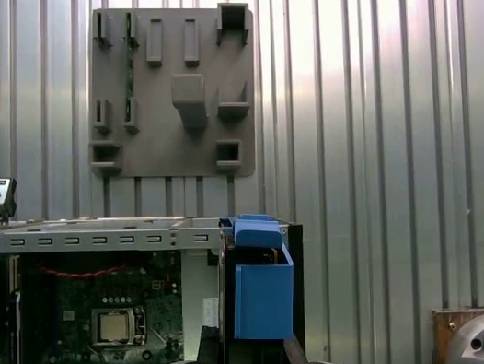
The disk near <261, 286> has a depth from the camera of 12.2 centimetres.
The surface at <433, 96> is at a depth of 49.6 centimetres.
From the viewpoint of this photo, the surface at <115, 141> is 45.3 centimetres away.
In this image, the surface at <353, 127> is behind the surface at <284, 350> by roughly 36.1 centimetres.
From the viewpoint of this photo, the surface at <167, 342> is 43.7 centimetres away.
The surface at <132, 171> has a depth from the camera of 45.5 centimetres.
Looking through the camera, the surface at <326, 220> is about 47.7 centimetres away.
